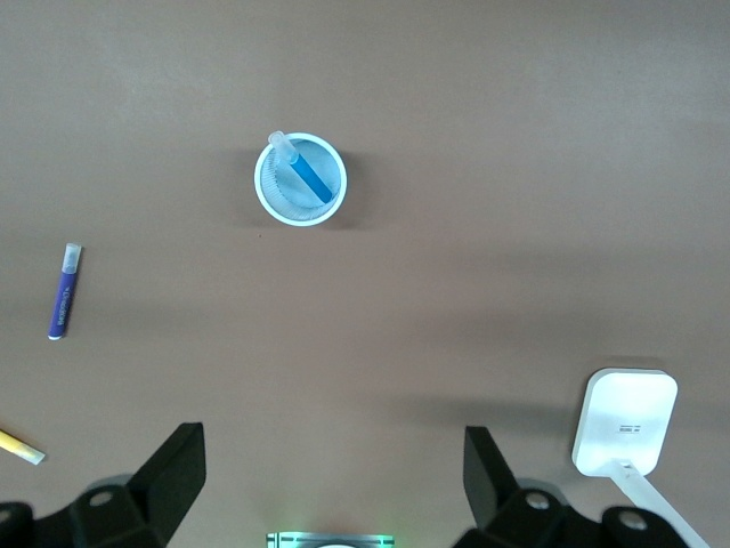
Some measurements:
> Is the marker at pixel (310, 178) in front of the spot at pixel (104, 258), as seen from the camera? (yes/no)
Yes
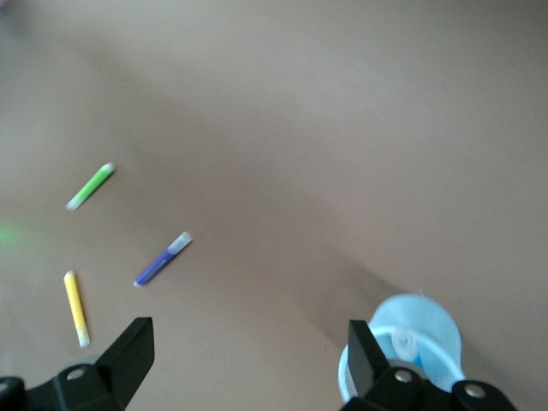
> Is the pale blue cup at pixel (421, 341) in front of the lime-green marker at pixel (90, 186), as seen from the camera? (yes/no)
Yes
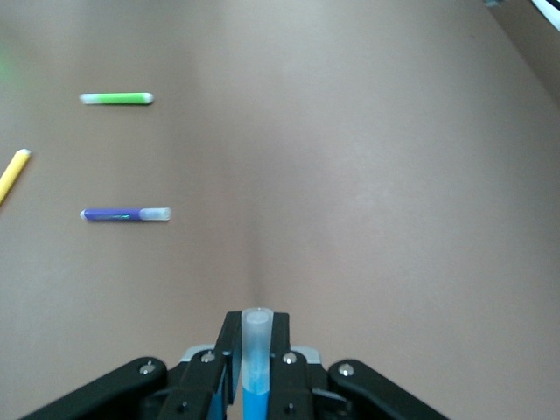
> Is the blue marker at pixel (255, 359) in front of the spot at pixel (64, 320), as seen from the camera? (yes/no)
Yes
